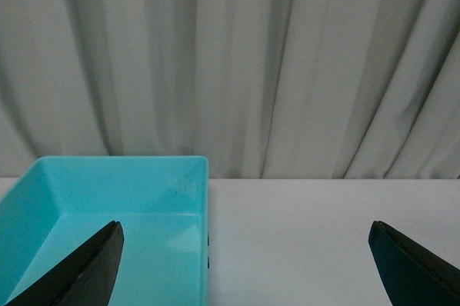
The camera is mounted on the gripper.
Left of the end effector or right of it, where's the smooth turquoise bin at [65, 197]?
Left.
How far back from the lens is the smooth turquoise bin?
18.3 inches.
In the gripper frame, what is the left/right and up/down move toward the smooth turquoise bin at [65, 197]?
Left 9.2 inches, down 8.4 inches.
